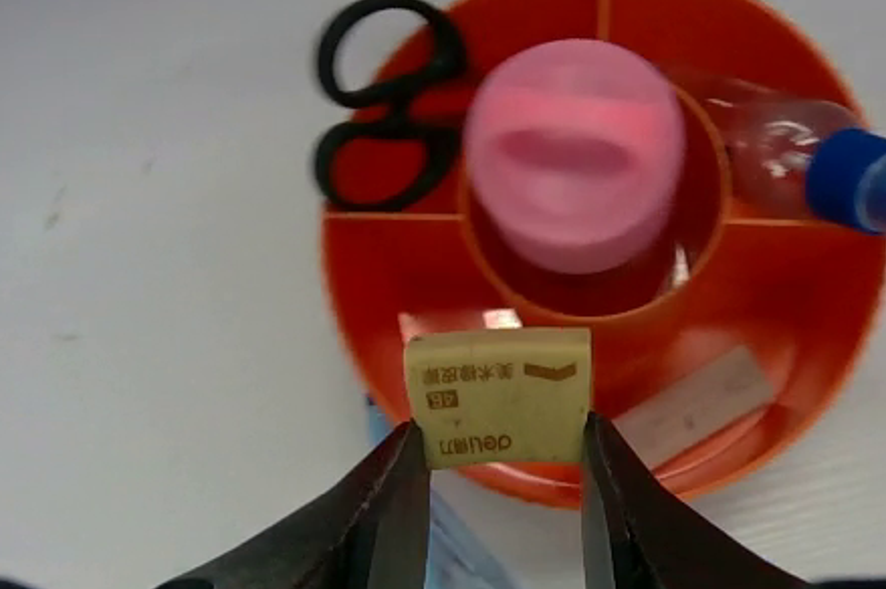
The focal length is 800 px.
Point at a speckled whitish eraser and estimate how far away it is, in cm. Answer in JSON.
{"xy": [497, 394], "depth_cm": 14.3}
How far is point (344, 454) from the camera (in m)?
0.298
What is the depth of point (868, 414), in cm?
28.2
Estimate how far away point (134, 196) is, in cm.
32.3
